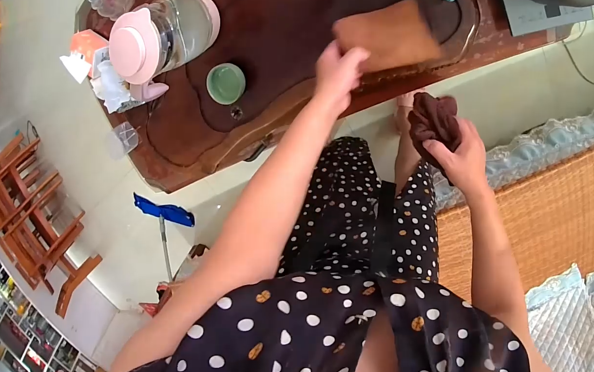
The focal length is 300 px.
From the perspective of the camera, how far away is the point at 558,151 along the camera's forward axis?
627 mm

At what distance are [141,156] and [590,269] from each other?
1613mm

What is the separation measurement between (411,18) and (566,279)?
1094 mm

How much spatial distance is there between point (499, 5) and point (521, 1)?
10.1 cm

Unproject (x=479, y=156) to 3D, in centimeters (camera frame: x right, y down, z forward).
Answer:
(26.0, -3.9, 37.0)

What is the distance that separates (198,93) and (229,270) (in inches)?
17.86

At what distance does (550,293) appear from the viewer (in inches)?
30.44

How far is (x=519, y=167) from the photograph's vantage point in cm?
69.8

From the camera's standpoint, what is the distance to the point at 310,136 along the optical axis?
371 mm

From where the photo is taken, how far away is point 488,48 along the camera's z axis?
435 mm

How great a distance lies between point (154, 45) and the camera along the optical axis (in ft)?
1.177

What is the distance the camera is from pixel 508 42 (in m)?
0.412

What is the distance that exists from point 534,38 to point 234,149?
0.683 metres

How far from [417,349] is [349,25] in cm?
41.4

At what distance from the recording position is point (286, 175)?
353 millimetres

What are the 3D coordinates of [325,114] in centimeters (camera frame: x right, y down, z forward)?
(3.5, -9.2, 37.5)

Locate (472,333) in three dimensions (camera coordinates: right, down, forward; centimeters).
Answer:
(13.7, 12.9, 19.5)

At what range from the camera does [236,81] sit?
538 mm
